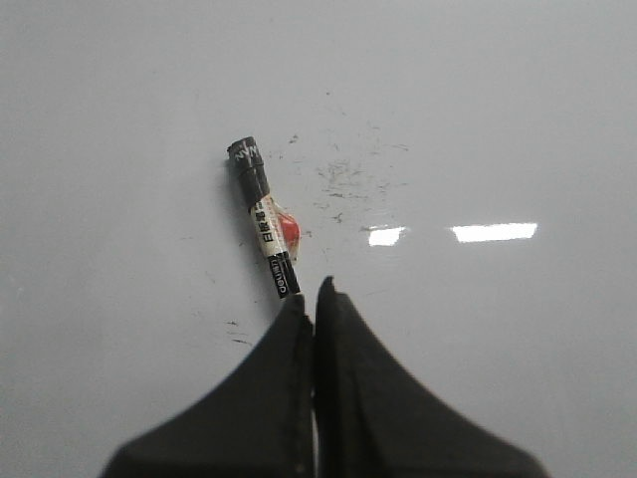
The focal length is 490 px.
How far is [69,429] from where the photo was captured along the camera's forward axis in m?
0.336

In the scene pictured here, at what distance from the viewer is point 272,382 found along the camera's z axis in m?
0.075

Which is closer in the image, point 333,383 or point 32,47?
point 333,383

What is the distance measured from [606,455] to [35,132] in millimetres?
451

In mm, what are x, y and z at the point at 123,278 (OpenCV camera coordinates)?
(-135, 43, 340)

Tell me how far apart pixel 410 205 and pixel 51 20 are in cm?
29.4

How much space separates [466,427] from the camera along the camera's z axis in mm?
63

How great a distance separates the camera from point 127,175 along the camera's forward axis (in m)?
0.347

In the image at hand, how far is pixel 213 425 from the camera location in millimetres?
61

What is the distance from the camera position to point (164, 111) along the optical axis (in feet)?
1.151

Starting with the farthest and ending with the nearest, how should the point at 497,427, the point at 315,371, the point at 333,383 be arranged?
1. the point at 497,427
2. the point at 315,371
3. the point at 333,383

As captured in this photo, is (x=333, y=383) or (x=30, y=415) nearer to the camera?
(x=333, y=383)

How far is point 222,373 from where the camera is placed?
0.333 m

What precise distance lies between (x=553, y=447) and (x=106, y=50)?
416 millimetres

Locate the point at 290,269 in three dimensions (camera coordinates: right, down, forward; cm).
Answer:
(-1.9, 3.4, 31.5)

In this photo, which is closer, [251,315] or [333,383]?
[333,383]

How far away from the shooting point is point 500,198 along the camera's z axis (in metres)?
0.345

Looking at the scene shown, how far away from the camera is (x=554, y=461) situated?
1.079 feet

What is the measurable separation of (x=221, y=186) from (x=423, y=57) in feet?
0.567

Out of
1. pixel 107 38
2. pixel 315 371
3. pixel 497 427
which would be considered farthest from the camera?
pixel 107 38

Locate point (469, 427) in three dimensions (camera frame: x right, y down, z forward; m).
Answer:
(0.019, 0.027, 0.063)

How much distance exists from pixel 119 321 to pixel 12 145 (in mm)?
148

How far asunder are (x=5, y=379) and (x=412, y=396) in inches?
14.35
